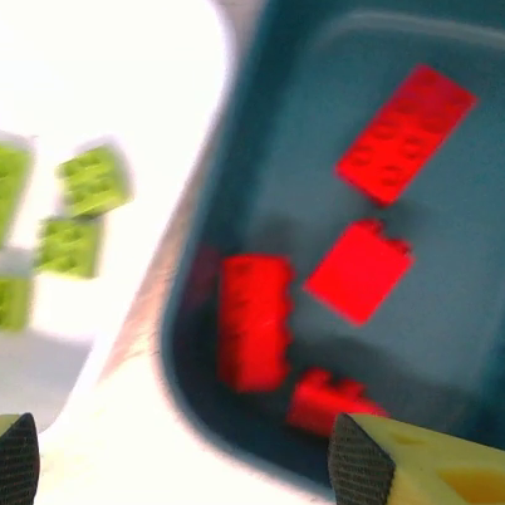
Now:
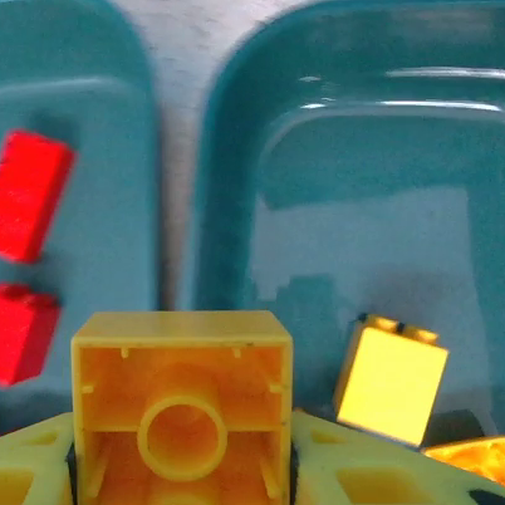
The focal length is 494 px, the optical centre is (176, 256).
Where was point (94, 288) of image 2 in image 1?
[444, 251]
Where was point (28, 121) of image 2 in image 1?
[414, 59]
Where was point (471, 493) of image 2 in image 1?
on the gripper
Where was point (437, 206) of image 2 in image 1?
out of view
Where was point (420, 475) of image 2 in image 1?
on the gripper
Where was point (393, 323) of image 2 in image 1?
out of view
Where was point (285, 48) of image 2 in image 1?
out of view
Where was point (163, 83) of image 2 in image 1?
out of view
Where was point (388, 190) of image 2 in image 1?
out of view
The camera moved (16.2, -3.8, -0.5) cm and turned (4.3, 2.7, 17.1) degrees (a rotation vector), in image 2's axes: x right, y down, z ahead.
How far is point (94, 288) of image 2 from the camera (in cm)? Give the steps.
Same point in image 1: (444, 251)
Lens distortion: small
Without the rotation = (444, 251) rotated by (-4.3, -2.7, -17.1) degrees = (407, 214)
Shift in x = 407 − 94 = 313 px
Pixels from centre = 407 − 176 = 231 px
Depth = (focal length × move right − pixels from centre × move ahead) ÷ shift = (494 × 16.2 − 231 × (-0.5)) ÷ 313 = (8002.8 − (-115.5)) ÷ 313 = 8118.3 ÷ 313 = 25.9 cm
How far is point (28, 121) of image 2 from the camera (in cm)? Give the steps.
Same point in image 1: (414, 59)
Lens distortion: small
Without the rotation = (414, 59) rotated by (-4.3, -2.7, -17.1) degrees = (320, 49)
Shift in x = 320 − 28 = 292 px
Pixels from centre = 320 − 176 = 144 px
Depth = (focal length × move right − pixels from centre × move ahead) ÷ shift = (494 × 16.2 − 144 × (-0.5)) ÷ 292 = (8002.8 − (-72)) ÷ 292 = 8074.8 ÷ 292 = 27.7 cm
